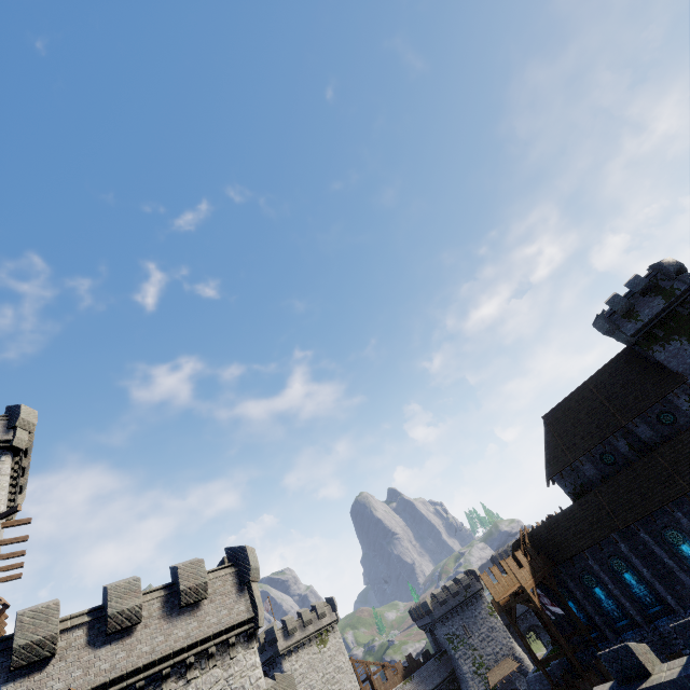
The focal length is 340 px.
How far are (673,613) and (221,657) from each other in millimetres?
33125

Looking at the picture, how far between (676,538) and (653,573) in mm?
3408

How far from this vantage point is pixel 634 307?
32.0 metres

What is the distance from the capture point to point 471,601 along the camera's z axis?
187 ft

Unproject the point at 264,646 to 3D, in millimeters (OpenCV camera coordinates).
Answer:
(-10680, 40069, 45875)

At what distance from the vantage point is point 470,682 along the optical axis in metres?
50.5

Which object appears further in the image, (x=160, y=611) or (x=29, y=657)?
(x=160, y=611)

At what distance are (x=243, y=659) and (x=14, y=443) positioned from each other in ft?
66.6

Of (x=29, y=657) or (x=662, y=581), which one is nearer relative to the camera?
(x=29, y=657)

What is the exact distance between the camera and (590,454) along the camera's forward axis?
3334 cm

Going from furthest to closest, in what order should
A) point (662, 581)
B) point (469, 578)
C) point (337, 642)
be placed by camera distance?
point (469, 578) > point (337, 642) > point (662, 581)

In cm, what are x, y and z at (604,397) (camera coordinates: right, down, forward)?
(2602, 525, 3462)

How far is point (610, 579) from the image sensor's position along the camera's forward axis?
29.3 meters

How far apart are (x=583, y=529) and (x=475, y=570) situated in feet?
118

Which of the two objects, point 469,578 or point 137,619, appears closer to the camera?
point 137,619

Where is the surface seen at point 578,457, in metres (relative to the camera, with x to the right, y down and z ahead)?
(23.05, 11.12, 34.06)

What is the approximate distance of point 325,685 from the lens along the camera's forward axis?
44.6 metres

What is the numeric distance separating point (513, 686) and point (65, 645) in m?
64.0

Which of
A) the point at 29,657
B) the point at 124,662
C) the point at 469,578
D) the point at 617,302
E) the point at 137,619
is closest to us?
the point at 29,657

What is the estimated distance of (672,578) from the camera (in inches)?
1052

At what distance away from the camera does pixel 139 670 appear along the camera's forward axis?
1473 cm

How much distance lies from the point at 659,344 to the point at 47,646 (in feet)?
148

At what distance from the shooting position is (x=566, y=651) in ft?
83.5
